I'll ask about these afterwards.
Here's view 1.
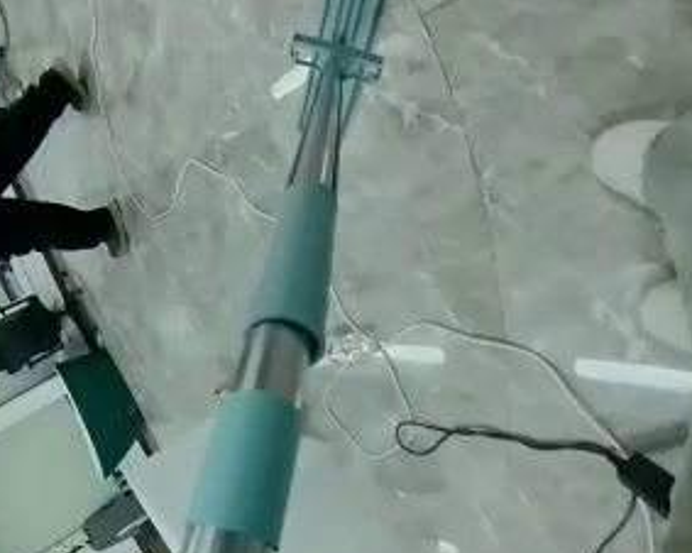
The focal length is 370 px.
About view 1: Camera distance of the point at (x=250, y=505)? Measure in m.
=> 0.087 m
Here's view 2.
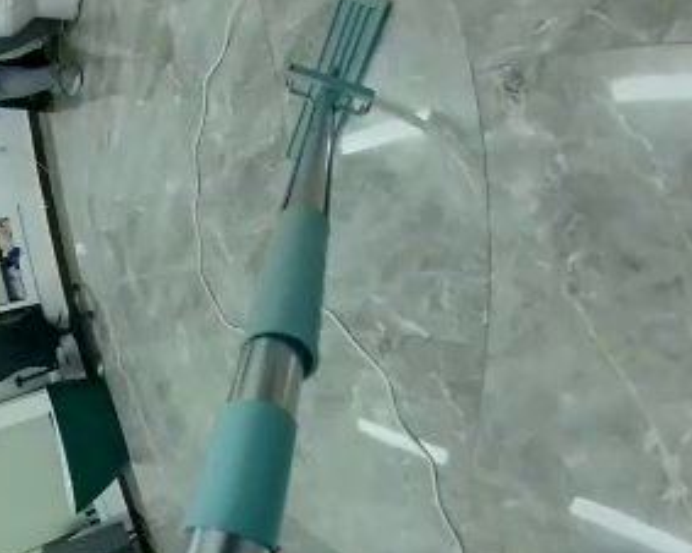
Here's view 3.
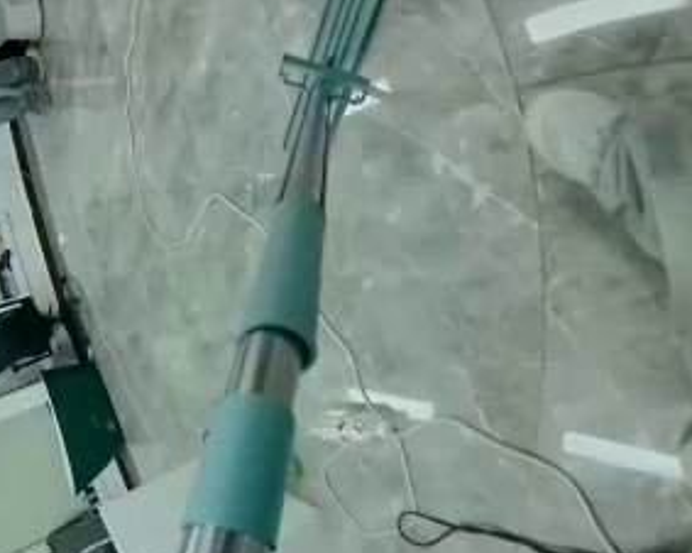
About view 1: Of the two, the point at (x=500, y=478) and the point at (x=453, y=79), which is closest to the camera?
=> the point at (x=453, y=79)
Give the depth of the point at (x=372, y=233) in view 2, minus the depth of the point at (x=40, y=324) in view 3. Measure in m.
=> -1.845 m
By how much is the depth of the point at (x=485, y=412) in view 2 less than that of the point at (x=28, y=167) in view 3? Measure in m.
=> 2.188 m
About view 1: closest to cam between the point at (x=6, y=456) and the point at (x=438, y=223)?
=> the point at (x=438, y=223)
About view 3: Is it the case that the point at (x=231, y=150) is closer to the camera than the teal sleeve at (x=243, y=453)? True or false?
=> false
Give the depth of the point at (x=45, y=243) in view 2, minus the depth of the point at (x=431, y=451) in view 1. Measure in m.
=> 1.749 m
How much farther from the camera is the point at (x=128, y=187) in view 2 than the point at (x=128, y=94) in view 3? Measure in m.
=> 0.251 m
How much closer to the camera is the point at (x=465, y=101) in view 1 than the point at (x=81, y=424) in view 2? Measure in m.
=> 1.666 m
